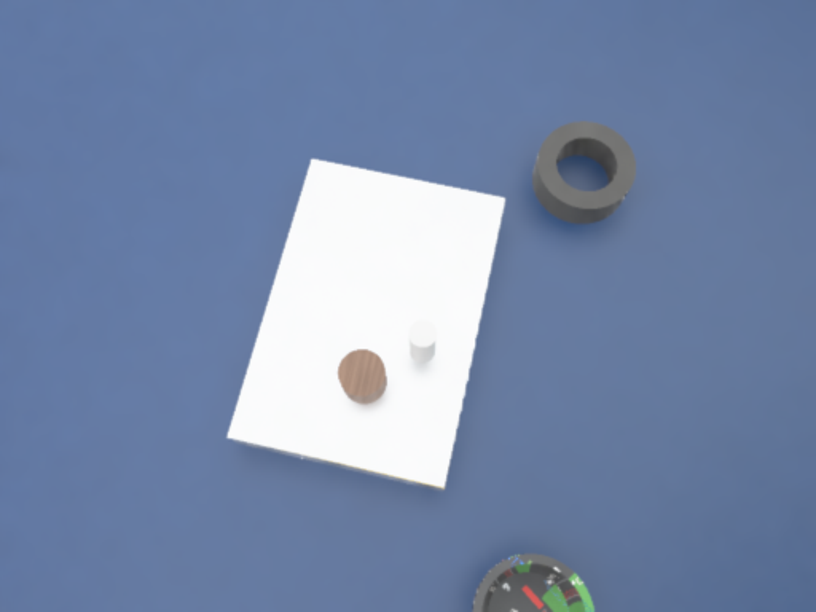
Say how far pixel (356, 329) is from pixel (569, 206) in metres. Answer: 0.13
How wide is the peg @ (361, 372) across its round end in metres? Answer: 0.02
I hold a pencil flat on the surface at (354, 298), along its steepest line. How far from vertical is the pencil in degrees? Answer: 90
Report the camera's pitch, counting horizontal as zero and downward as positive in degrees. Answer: 72
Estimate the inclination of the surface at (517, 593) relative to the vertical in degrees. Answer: 90
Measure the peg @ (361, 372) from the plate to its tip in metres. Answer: 0.02
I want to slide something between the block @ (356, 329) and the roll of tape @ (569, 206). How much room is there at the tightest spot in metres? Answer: 0.02
